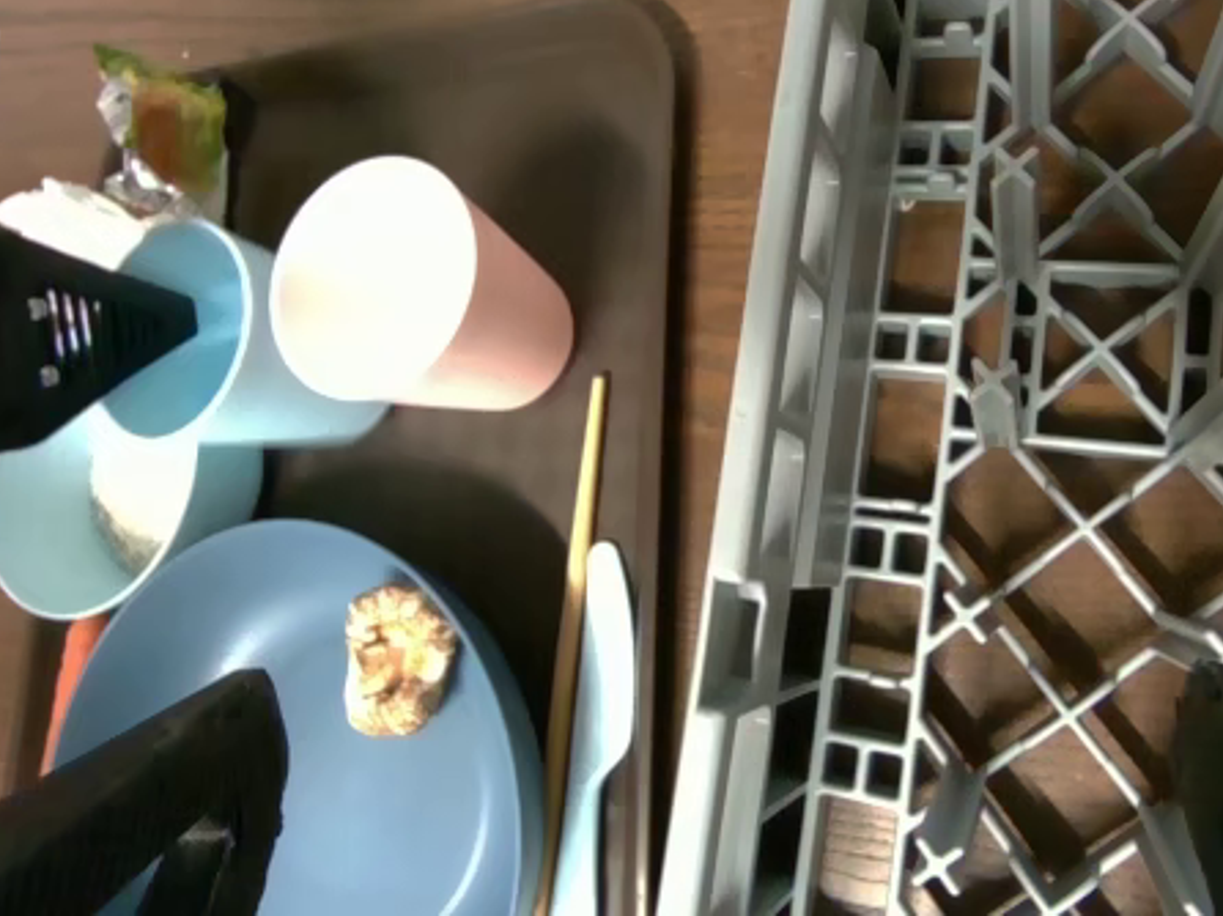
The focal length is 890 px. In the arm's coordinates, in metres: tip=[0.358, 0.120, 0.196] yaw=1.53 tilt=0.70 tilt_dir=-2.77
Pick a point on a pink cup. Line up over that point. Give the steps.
Pink cup: pixel (451, 322)
Spot straight below the gripper: (938, 654)
Offset right in the image ≈ -0.128 m
Offset up in the image ≈ 0.095 m
Image right, in the arm's axes = (cos(yaw), sin(yaw)) = (cos(1.53), sin(1.53)) = (0.041, 0.999)
Image up, in the arm's axes = (-sin(yaw), cos(yaw)) = (-0.999, 0.041)
Move = offset right · image right + offset up · image up = -0.128 · (0.041, 0.999) + 0.095 · (-0.999, 0.041) = (-0.100, -0.124) m
Goal = tip + move = (0.358, 0.120) + (-0.100, -0.124) = (0.258, -0.004) m
Length of the move = √((-0.100)² + (-0.124)²) = 0.159 m
Lined up before the move (within 0.02 m)? 0.159 ≥ 0.02, so no
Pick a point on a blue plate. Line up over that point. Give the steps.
Blue plate: pixel (412, 810)
Spot straight below the gripper: (938, 654)
Offset right in the image ≈ -0.194 m
Offset up in the image ≈ -0.061 m
Image right, in the arm's axes = (cos(yaw), sin(yaw)) = (cos(1.53), sin(1.53)) = (0.041, 0.999)
Image up, in the arm's axes = (-sin(yaw), cos(yaw)) = (-0.999, 0.041)
Move = offset right · image right + offset up · image up = -0.194 · (0.041, 0.999) + (-0.061) · (-0.999, 0.041) = (0.053, -0.196) m
Goal = tip + move = (0.358, 0.120) + (0.053, -0.196) = (0.411, -0.076) m
Length of the move = √(0.053² + (-0.196)²) = 0.203 m
Lined up before the move (within 0.02 m)? 0.203 ≥ 0.02, so no
